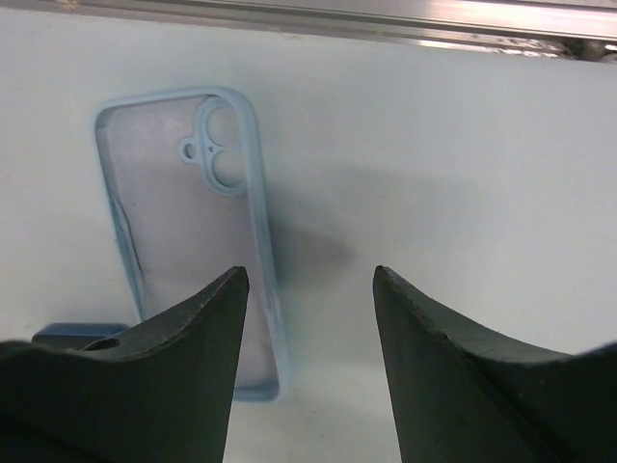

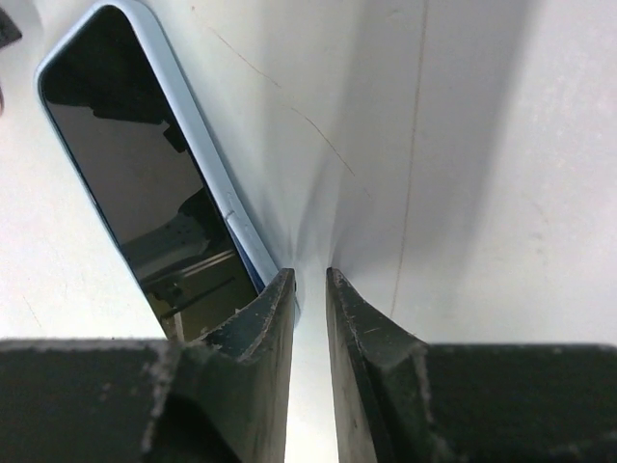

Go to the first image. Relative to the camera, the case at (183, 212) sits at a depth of 185 mm.
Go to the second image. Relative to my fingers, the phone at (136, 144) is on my left.
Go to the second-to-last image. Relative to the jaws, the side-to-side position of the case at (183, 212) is 62 mm left.
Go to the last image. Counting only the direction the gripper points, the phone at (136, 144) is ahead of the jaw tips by 45 mm.
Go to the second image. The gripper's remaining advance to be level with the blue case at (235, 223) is 16 mm.
